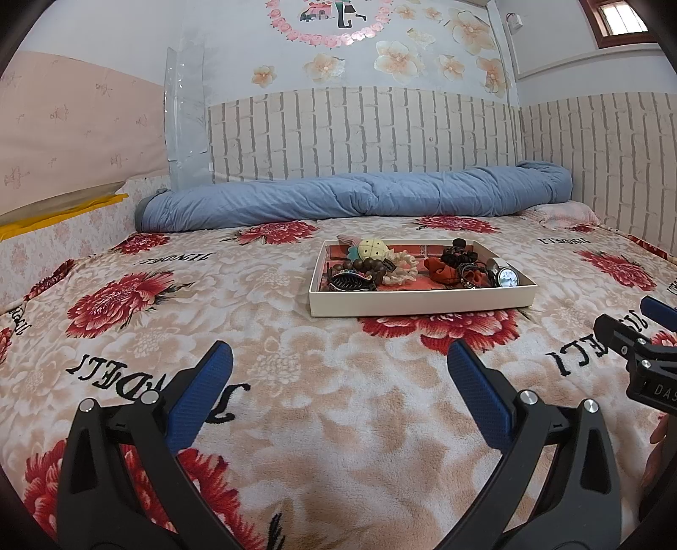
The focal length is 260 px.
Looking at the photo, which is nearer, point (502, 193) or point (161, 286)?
point (161, 286)

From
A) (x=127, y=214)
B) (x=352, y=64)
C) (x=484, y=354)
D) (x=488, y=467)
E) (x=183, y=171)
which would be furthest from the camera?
(x=183, y=171)

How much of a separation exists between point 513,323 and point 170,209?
1.151m

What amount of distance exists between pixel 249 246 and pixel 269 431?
21.13 inches

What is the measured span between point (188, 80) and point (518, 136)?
2.003 m

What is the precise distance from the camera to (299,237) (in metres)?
0.735

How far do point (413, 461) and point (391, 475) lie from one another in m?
0.020

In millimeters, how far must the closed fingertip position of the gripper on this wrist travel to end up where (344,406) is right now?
105

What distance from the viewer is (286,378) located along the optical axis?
9.16 inches

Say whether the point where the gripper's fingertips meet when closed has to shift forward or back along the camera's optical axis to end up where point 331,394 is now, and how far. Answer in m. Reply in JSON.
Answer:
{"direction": "forward", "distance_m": 0.082}

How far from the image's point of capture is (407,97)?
1.136 metres

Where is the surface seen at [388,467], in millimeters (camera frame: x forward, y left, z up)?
(139, -34, -135)

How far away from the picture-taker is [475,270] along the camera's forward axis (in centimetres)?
37.8

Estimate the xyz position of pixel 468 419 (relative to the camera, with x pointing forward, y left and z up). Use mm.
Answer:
(169, -106, -122)

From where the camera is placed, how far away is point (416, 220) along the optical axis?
865mm

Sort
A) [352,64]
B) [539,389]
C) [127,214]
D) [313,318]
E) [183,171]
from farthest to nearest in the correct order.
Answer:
[183,171], [352,64], [127,214], [313,318], [539,389]

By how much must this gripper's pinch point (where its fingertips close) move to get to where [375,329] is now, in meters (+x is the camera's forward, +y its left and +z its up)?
(0.175, -0.044, -0.037)

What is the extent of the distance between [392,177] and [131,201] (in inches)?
44.92

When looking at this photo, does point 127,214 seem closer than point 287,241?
No

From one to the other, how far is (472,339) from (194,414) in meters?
0.287

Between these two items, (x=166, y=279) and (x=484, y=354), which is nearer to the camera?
(x=484, y=354)

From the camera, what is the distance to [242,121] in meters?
1.158

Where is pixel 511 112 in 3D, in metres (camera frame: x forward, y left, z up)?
(1.131, -1.072, 0.973)

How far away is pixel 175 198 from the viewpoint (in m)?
0.923

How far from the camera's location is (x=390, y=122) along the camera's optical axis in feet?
3.908

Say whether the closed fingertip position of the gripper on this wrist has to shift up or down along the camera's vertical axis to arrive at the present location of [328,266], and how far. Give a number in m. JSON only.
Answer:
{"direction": "up", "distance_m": 0.041}

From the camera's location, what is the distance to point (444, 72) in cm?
106.9
